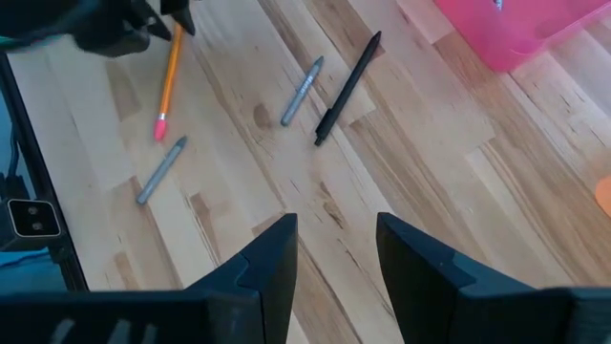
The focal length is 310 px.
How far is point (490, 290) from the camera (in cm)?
5.9
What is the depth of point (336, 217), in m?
0.308
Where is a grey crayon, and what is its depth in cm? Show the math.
Location: (302, 91)
Opposite edges: (283, 125), (322, 56)
Span in the image = √((322 − 283)² + (125 − 56)²) = 79 px
Actual span ≈ 9.0 cm
Distance from the camera = focal length × actual span ÷ span in the image = 310 × 9.0 ÷ 79 = 35.3 cm
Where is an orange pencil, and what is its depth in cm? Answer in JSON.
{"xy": [168, 85], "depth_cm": 36.1}
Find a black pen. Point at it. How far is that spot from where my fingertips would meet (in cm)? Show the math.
Where the fingertips would meet: at (342, 225), depth ≈ 10.9 cm
Black pen: at (329, 118), depth ≈ 32.5 cm
Forward = object depth − fingertip depth = 32.5 − 10.9 = 21.6 cm
Right of the fingertips ≈ 0.8 cm
Down from the fingertips ≈ -7.5 cm
Total distance = √(forward² + right² + down²) = √(21.6² + 0.8² + (-7.5)²) = 22.9 cm
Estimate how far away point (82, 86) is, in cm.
38.0
